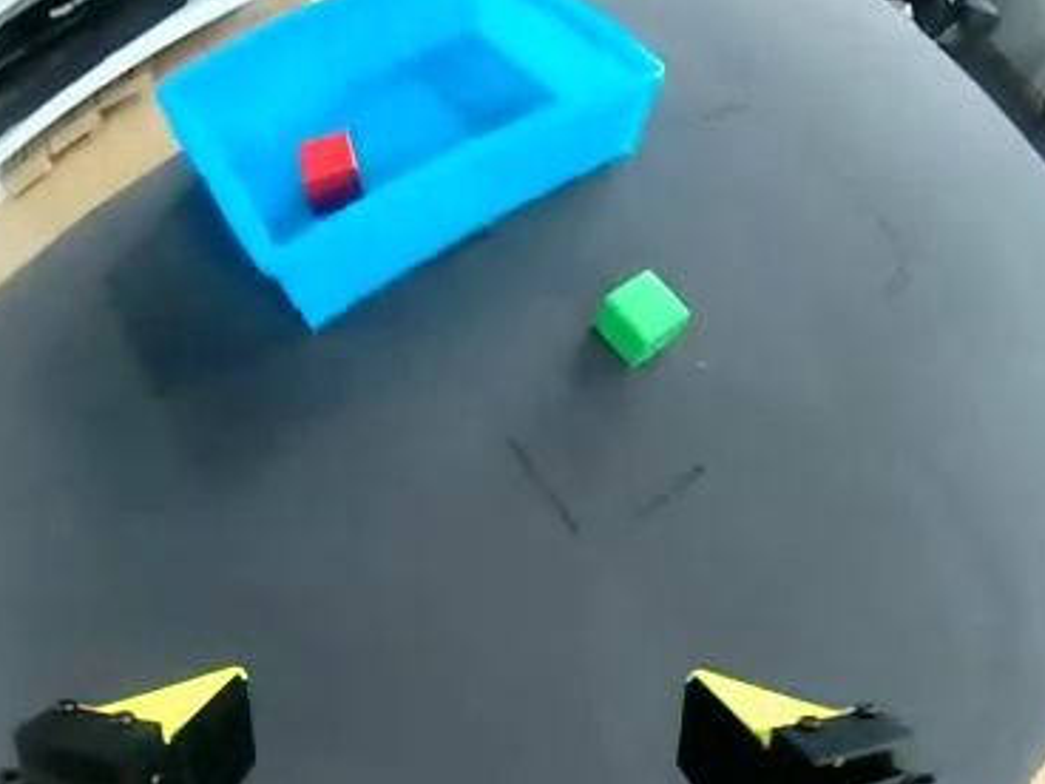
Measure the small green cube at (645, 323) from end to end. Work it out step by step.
Real size ≈ 3.3 cm
Edge pixels: (616, 290), (665, 346)
Size in pixels = √((665 - 616)² + (346 - 290)²) = 74 px
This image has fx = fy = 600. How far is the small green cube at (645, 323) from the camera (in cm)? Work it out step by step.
Depth = focal length × real size / size in pixels = 600 × 3.3 / 74 = 26.8 cm
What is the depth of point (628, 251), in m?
0.30
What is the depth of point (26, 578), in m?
0.26
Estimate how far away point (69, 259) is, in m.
0.31
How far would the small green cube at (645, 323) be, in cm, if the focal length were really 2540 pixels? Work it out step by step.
Depth = focal length × real size / size in pixels = 2540 × 3.3 / 74 = 113.3 cm
